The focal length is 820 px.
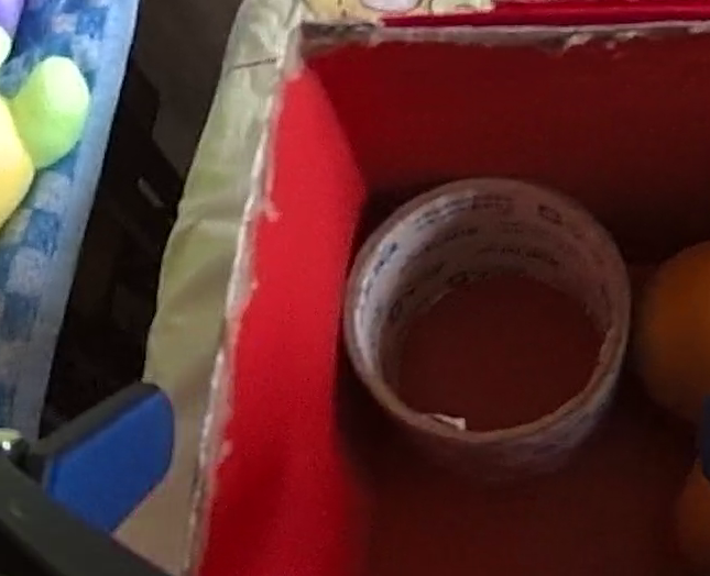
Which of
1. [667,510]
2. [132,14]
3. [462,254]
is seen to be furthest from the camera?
[132,14]

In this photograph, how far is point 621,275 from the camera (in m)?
0.22

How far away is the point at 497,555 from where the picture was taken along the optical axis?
0.840 ft

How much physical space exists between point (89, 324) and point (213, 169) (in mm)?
225

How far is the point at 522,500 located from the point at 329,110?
0.459 ft

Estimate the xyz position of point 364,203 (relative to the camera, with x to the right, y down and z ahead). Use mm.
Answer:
(3, -27, 263)

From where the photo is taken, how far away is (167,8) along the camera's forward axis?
0.74m

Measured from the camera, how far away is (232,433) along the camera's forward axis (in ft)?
0.53

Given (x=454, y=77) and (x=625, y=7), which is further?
(x=454, y=77)

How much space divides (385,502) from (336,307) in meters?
0.08

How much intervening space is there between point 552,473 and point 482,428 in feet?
0.11

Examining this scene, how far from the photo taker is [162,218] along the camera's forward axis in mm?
646

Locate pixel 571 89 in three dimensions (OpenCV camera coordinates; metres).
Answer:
(0.056, -0.051, 0.202)

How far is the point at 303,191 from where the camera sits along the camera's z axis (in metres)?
0.20

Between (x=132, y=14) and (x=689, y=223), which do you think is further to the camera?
(x=132, y=14)

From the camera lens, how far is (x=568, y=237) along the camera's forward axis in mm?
250

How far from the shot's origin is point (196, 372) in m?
0.32
